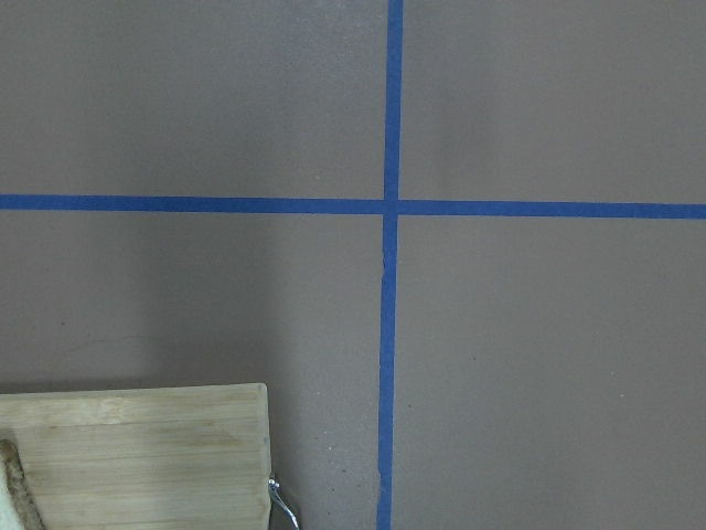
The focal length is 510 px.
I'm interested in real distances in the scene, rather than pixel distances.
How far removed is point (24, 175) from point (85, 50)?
0.303ft

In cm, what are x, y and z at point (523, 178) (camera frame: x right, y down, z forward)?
(11.6, -5.8, 34.9)

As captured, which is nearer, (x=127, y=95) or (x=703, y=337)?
(x=127, y=95)

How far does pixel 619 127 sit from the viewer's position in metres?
0.348

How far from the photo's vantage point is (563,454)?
364mm

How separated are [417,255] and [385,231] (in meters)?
0.028

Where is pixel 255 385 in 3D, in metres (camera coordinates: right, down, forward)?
(-0.065, 0.082, 0.339)

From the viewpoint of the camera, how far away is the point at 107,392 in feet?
1.104

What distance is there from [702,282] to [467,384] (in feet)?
0.594

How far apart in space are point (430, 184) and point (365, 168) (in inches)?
1.80

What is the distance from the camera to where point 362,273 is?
0.350 metres

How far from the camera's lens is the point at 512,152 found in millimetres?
347

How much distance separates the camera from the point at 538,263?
35.3cm

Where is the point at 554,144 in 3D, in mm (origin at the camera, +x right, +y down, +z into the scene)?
(137, -81, 347)

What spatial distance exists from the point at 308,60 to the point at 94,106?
0.477 ft

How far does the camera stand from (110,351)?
1.144 ft

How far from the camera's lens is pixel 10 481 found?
1.065ft

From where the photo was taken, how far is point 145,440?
33.3cm

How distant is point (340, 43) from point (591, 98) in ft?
0.572

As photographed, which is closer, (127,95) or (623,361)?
(127,95)
